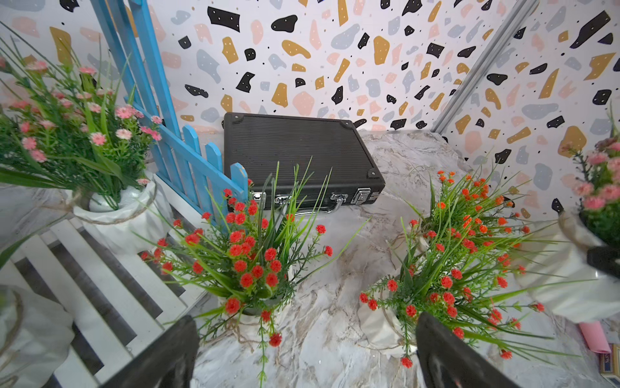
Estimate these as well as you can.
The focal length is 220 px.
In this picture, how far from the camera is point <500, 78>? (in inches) 23.0
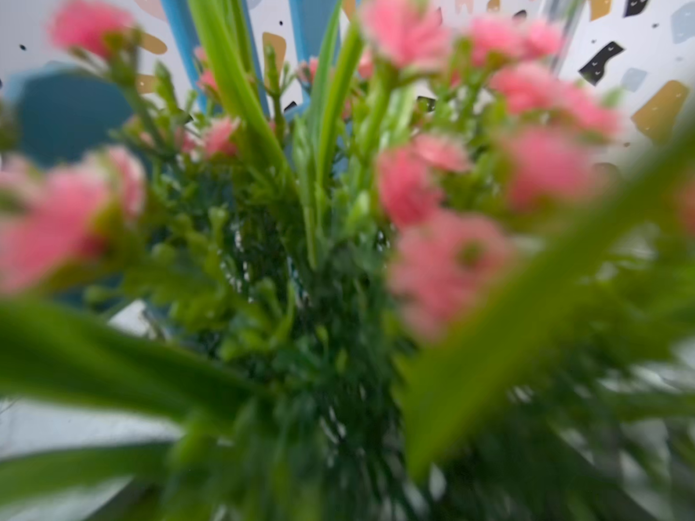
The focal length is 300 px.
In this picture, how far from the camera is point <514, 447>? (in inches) 2.4
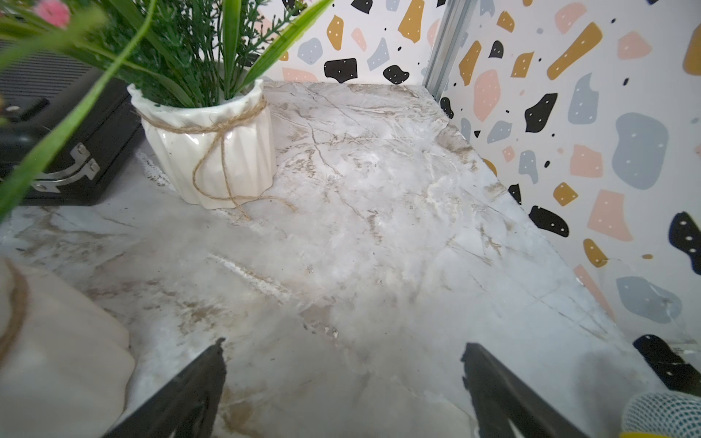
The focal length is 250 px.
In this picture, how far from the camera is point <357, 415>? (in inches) 5.3
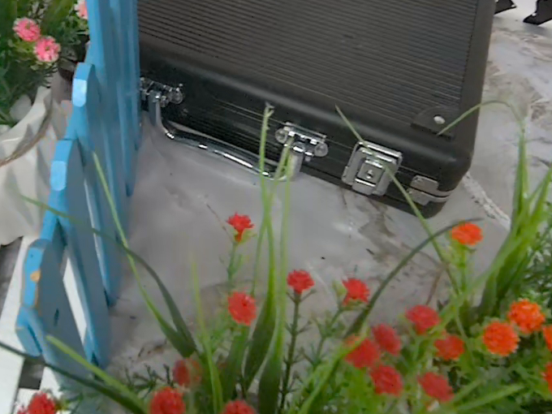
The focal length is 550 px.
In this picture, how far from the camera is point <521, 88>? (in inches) 19.1
